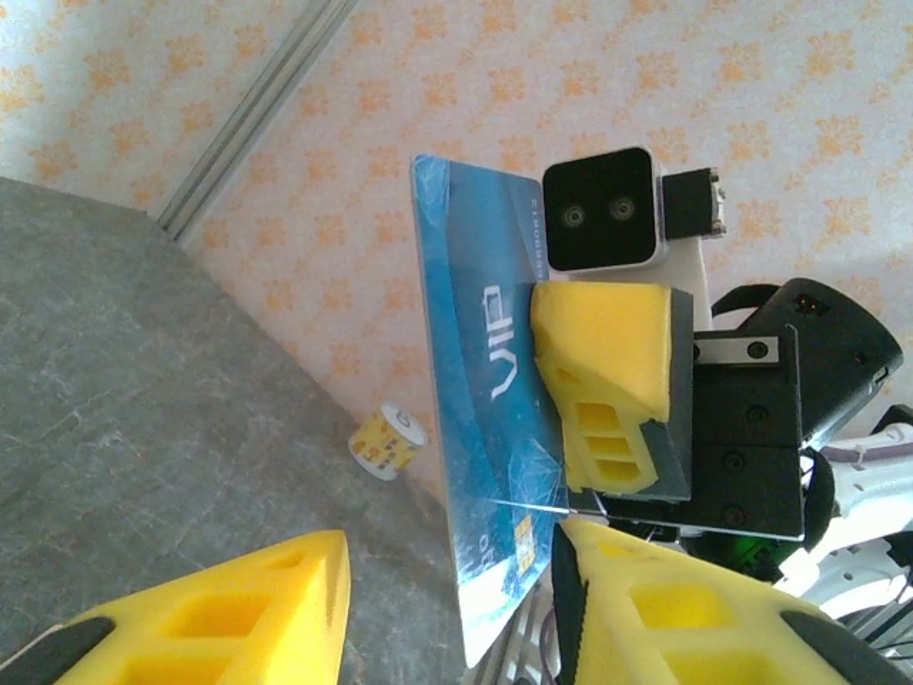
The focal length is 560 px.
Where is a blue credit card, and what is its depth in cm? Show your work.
Position in the image: (480, 224)
Edge pixels: (475, 167), (512, 611)
Size in pixels = sqrt((512 - 475)^2 + (611 - 167)^2) = 446 px
Actual size: about 8.5 cm
Distance from the camera = focal length * actual size / size in pixels = 560 * 8.5 / 446 = 10.7 cm
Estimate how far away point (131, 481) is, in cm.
40.2
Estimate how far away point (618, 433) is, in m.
0.131
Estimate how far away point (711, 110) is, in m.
0.685
